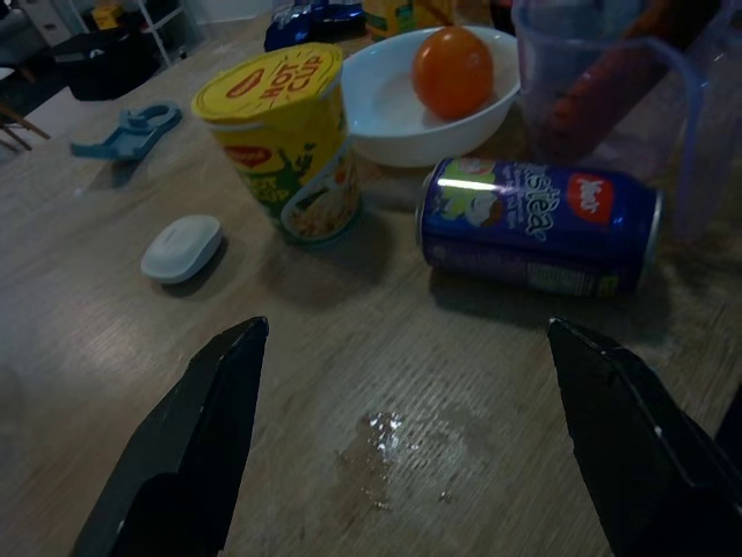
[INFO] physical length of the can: 118 mm
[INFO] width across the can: 63 mm
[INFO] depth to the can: 229 mm
